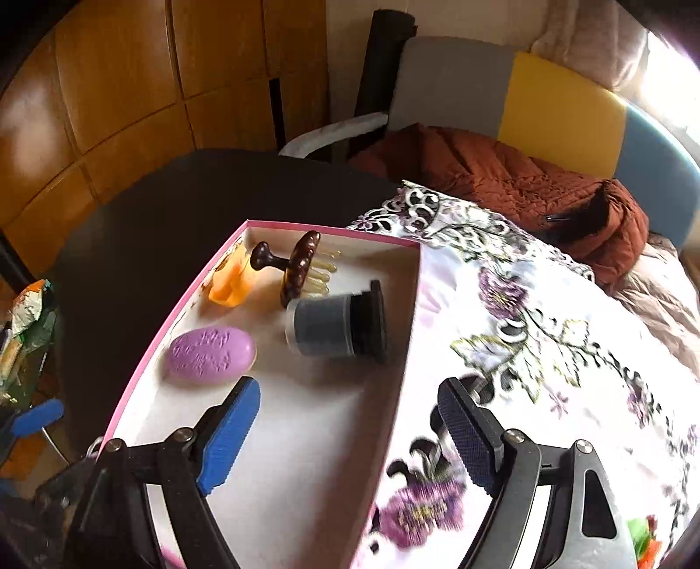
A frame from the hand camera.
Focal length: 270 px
Q: What distance is point (227, 151) from the camera at? Round it. Reply in plain English.
A: Point (227, 151) has a depth from the camera of 21 inches.
Q: Work out how far point (132, 195) is from point (491, 366). Round it. Reply in plain English.
A: Point (491, 366) lies at a distance from point (132, 195) of about 29 inches.
Q: How distant is point (549, 300) from point (220, 234)? Round it. Reply in plain English.
A: The distance of point (220, 234) from point (549, 300) is about 15 inches.
